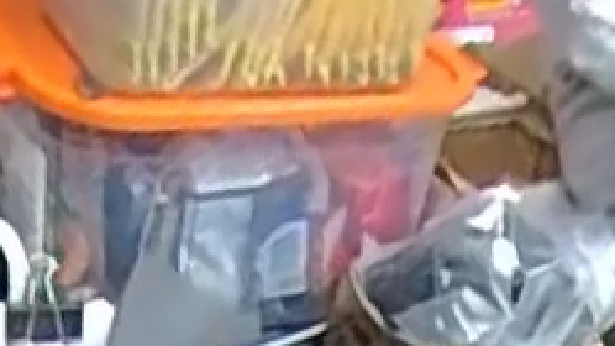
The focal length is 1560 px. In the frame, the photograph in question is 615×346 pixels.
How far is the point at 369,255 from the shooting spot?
107.1 cm

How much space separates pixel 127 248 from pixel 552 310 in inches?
11.03

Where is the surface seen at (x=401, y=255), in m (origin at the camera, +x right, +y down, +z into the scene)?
(0.062, 0.055, 1.032)

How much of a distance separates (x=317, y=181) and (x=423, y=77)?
10.0cm

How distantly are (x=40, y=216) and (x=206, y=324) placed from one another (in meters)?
0.133

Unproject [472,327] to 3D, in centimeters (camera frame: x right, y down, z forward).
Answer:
(10.4, 9.7, 98.9)

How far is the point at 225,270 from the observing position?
1.058 m

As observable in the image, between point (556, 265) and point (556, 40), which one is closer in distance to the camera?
point (556, 265)

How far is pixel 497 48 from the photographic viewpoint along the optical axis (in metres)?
1.421

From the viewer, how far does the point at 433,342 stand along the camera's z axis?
0.992m

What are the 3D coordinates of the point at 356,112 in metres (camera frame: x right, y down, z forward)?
(0.033, -0.040, 1.046)

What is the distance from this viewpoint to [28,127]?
1.010 meters

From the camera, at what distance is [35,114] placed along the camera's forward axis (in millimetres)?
1006

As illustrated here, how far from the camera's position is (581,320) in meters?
0.984

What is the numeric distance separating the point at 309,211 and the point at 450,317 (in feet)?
0.431

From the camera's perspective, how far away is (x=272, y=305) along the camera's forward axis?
3.619 ft

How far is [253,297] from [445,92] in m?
0.196

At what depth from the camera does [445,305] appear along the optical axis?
3.237 feet

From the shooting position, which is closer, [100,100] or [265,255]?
[100,100]

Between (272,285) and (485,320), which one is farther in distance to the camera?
(272,285)

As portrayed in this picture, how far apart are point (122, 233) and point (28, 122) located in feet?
0.316
